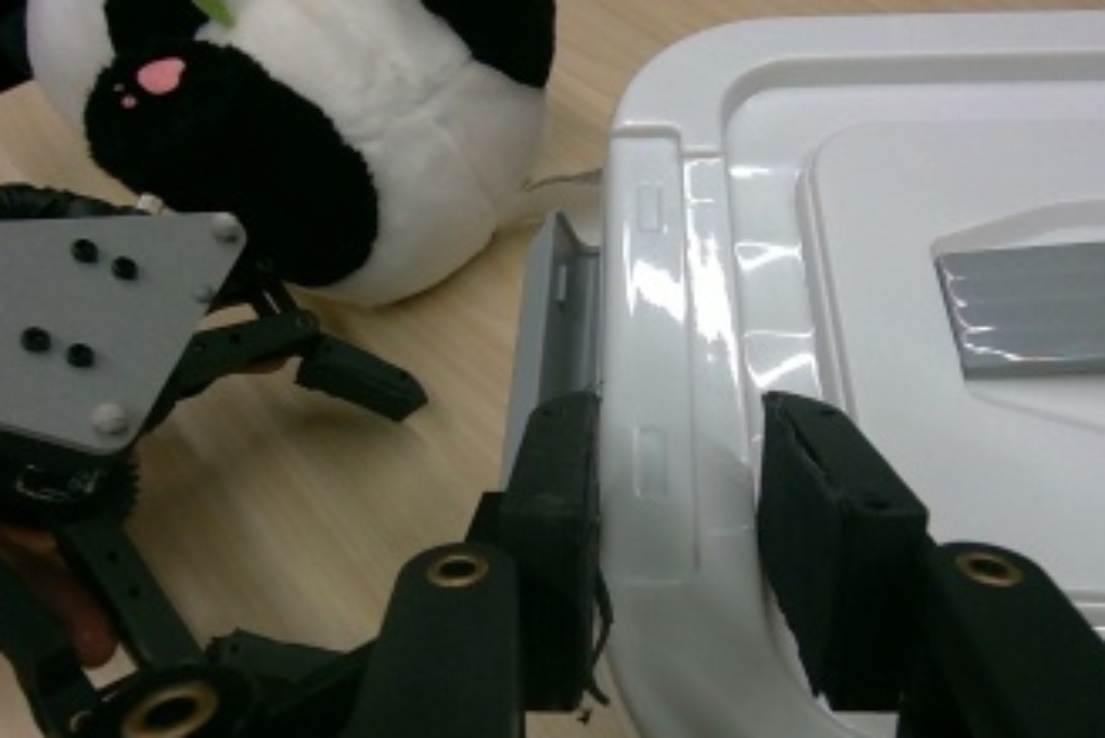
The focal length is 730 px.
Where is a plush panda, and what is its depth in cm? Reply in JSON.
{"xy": [335, 119], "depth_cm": 22.7}
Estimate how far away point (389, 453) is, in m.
0.264
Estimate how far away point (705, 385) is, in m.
0.148
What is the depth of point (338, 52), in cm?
22.7
